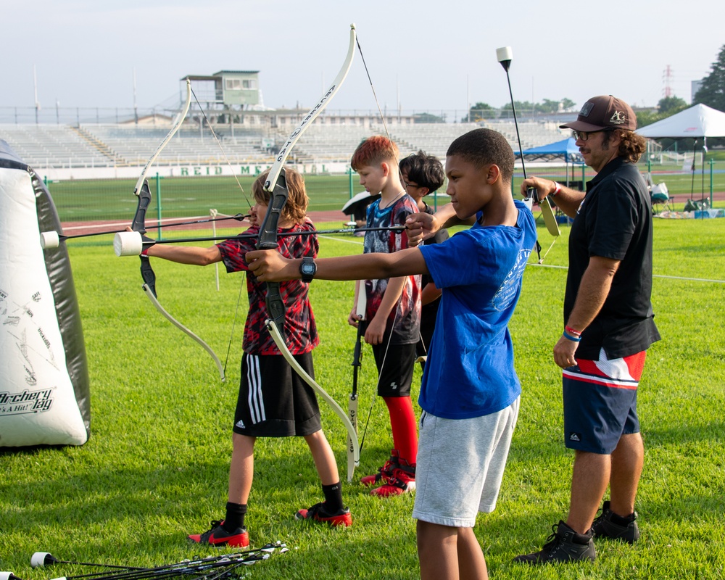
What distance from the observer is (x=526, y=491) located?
3.73m

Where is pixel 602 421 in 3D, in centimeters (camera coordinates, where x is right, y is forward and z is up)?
(97, 296, -53)

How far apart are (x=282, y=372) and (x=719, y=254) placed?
34.2 ft

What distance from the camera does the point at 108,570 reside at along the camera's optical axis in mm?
3098

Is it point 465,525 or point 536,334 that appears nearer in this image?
point 465,525

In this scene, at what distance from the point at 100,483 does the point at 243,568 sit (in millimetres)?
1367

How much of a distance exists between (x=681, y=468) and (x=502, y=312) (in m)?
2.12

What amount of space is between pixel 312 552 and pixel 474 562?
101cm

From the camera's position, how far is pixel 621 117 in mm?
2998

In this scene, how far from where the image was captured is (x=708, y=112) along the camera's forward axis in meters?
21.1

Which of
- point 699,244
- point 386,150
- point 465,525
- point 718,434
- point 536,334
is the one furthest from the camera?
point 699,244

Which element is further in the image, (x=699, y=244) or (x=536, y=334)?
(x=699, y=244)

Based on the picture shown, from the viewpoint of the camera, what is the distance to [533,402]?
5.02 m

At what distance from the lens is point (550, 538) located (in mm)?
3107

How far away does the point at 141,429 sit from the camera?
480 centimetres

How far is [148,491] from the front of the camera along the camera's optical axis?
392 centimetres

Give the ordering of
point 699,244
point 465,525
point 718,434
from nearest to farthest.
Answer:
point 465,525
point 718,434
point 699,244

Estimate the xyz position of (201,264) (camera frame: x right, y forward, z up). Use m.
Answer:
(-0.71, 3.24, 0.11)

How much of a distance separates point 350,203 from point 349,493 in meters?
9.39

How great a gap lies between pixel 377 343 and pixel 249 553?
116 centimetres

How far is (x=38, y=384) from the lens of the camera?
4.32m

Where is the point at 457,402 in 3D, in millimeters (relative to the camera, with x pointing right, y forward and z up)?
(297, 2309, -352)

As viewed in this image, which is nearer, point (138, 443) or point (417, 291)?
point (417, 291)
